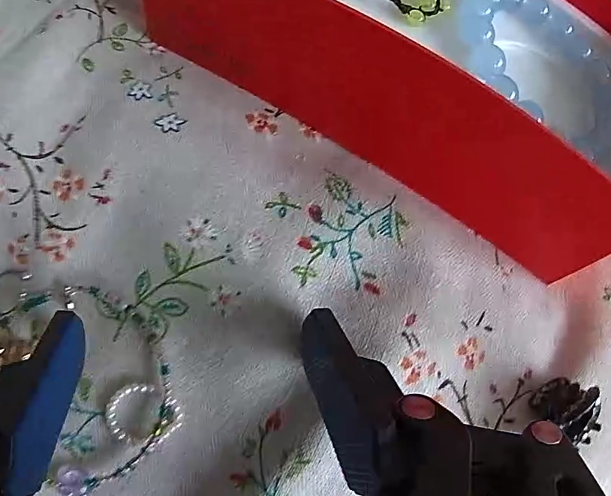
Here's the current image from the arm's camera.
Measured from the camera, pixel <107, 402> is 12 cm away.
The depth of the purple bead at <73, 483> is 11 cm.
The dark hair clip at <568, 406> sits 12 cm from the camera.
The picture puts the red box at <351, 93> at a depth of 13 cm.
The 3D distance between the dark hair clip at <568, 406> and the red box at <351, 93> comes to 12 cm.
